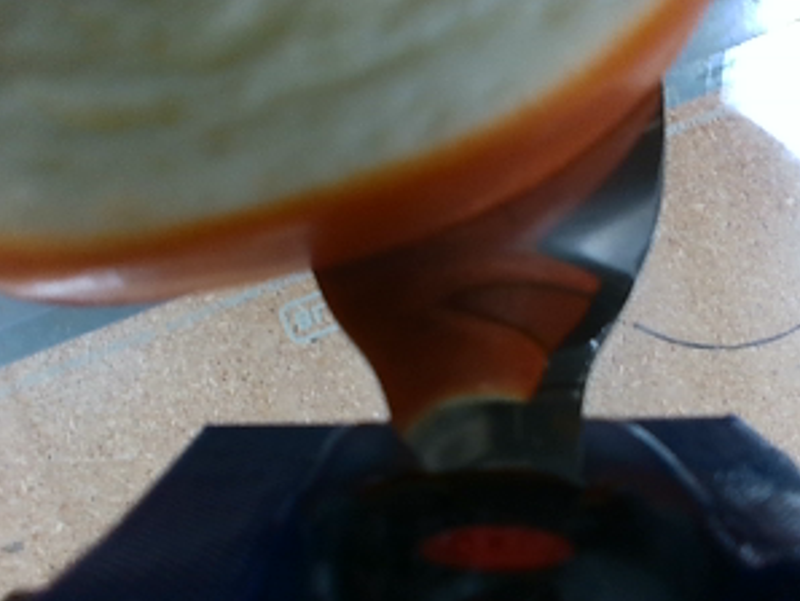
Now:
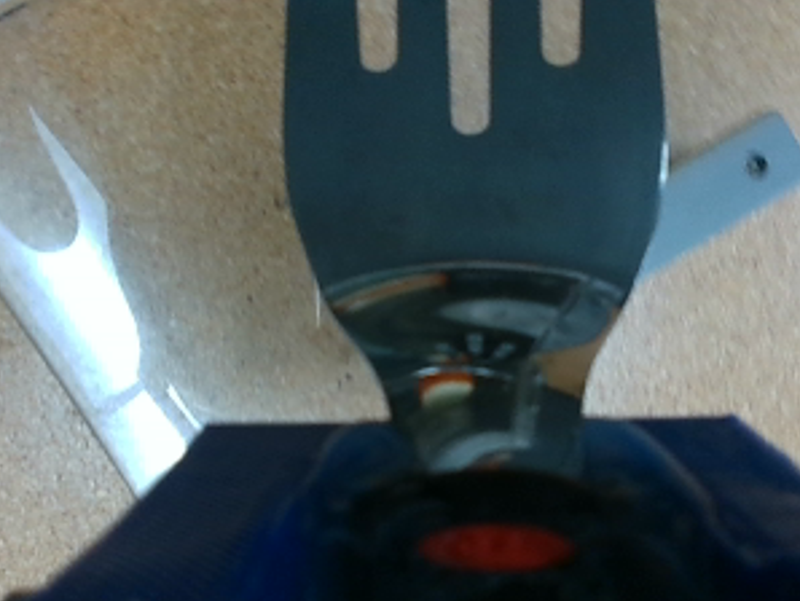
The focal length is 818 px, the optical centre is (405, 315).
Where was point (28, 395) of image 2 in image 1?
out of view
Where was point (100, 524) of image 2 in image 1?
out of view
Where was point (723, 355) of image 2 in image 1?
out of view
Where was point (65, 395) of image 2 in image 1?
out of view
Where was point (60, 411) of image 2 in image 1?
out of view
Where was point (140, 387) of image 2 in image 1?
out of view
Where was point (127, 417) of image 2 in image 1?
out of view
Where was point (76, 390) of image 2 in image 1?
out of view
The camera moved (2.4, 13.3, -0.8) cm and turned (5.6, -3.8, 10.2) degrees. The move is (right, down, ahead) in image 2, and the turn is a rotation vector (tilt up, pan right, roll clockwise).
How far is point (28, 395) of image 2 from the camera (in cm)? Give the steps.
Match in image 1: out of view, so can't triangulate
Depth ≈ 27.4 cm
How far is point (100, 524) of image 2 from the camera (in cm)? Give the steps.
Match in image 1: out of view, so can't triangulate
Depth ≈ 27.8 cm
